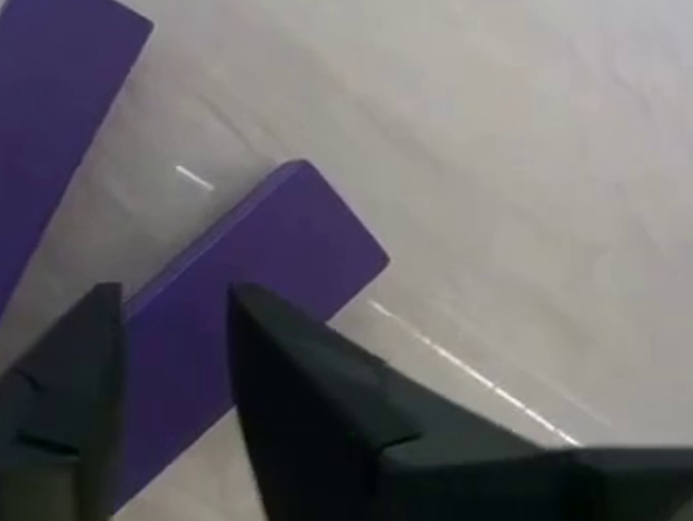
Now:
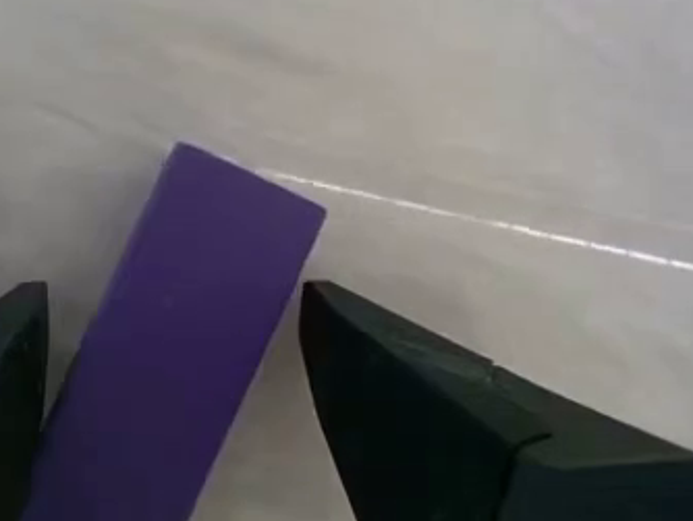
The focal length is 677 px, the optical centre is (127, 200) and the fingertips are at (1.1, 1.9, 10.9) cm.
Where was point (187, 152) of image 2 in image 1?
[304, 168]
